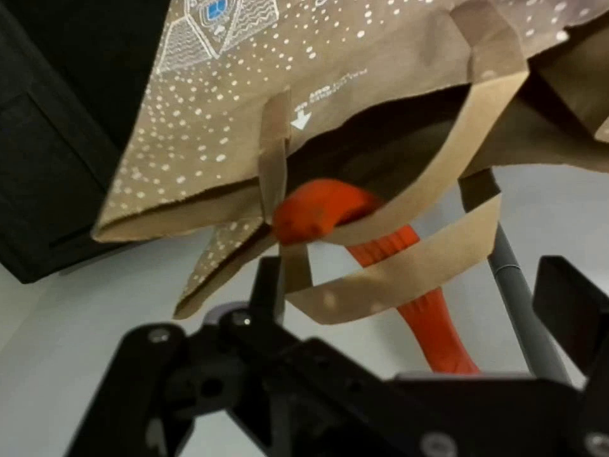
### The surface at x=61, y=169 or the surface at x=271, y=291, farther from camera?
the surface at x=61, y=169

### The surface at x=182, y=259 or the surface at x=502, y=294, farther from camera?
the surface at x=182, y=259

### The surface at x=21, y=346 or the surface at x=61, y=368, farther from camera?
the surface at x=21, y=346

### How distant is the surface at x=61, y=169 from the surface at x=61, y=368, in centimetres?
roughly 45.1 cm

### Estimate how far from the lens the surface at x=7, y=224 is. (in centimetres)
roughly 115.7 cm

### Not the pixel distance, the real one: how far is the surface at x=7, y=224 from the surface at x=271, y=291, in centimetres?
roughly 124.5 cm

